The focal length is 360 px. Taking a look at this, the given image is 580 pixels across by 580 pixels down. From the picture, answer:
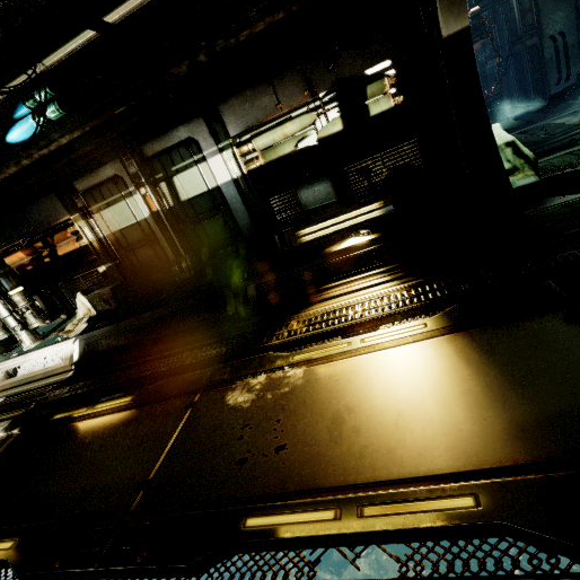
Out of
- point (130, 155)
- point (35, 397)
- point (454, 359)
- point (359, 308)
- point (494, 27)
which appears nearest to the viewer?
point (454, 359)

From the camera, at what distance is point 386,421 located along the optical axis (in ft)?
8.59

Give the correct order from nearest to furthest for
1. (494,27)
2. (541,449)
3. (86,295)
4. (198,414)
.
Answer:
1. (541,449)
2. (198,414)
3. (86,295)
4. (494,27)

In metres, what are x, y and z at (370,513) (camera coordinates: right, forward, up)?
(0.45, 2.03, -1.25)

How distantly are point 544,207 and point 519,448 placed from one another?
3.83 meters

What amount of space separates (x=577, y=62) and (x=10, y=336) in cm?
2189

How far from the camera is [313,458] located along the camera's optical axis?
259 cm

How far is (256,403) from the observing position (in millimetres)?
3454

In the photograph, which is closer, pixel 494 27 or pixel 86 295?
pixel 86 295

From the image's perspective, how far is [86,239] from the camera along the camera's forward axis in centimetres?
800

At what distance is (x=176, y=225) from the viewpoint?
7498mm

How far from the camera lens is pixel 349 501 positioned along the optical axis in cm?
215

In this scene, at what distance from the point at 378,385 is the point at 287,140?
4.89 meters

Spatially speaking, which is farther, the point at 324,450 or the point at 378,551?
the point at 378,551

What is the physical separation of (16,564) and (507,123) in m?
17.9

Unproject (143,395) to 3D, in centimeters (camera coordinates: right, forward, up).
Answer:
(-180, 447, -130)

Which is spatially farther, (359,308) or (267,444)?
(359,308)

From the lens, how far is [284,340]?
4.27 m

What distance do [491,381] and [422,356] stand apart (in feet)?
2.02

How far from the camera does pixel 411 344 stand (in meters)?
3.28

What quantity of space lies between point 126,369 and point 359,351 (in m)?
3.80

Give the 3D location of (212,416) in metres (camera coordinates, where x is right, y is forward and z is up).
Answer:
(-0.76, 3.55, -1.24)

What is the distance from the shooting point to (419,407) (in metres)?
2.61
